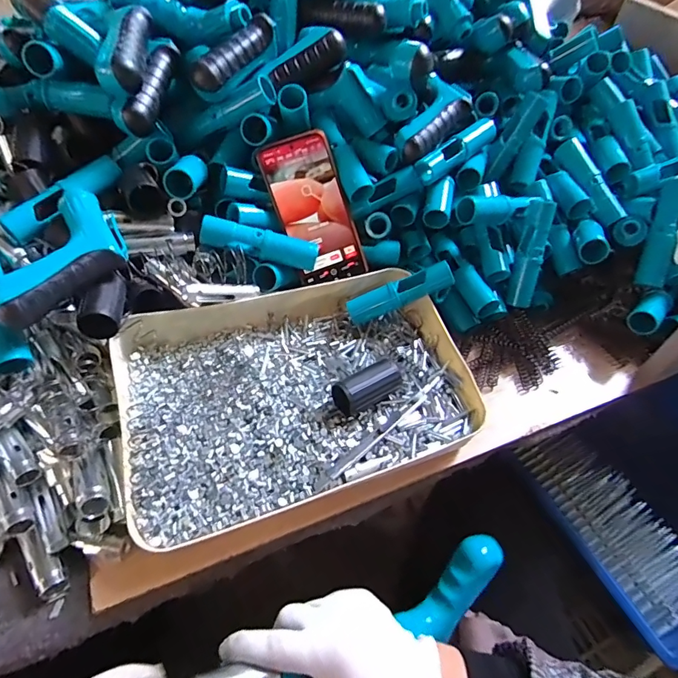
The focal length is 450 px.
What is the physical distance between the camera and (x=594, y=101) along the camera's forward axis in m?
0.605

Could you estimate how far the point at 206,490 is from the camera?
0.372 meters

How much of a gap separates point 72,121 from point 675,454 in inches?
40.56

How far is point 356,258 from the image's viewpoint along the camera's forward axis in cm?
50.9

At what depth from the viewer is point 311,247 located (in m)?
0.469

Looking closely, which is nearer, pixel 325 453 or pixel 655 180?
pixel 325 453

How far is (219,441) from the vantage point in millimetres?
395

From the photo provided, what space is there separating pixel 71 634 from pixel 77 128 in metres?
0.489

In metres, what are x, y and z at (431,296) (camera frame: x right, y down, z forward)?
(0.106, -0.048, 0.513)

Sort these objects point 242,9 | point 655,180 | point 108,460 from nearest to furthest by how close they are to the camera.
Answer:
point 108,460
point 242,9
point 655,180

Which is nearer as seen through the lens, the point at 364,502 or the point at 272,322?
the point at 364,502

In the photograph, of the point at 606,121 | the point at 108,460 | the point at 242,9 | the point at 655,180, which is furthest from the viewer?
the point at 606,121

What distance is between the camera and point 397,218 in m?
0.526

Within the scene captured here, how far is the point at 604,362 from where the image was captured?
53.7 cm

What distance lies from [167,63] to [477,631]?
0.676 metres

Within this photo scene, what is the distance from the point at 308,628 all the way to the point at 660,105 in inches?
29.07

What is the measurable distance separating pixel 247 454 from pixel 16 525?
190 mm

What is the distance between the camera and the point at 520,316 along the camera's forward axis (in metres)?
0.525

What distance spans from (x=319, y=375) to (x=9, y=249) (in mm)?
312

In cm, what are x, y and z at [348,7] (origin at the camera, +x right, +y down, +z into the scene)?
(1.1, -37.7, 51.0)

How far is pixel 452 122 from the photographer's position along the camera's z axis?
51.6cm

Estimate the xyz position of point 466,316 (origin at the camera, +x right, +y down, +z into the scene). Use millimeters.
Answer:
(151, -26, 532)

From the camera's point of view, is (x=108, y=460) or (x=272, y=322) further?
(x=272, y=322)
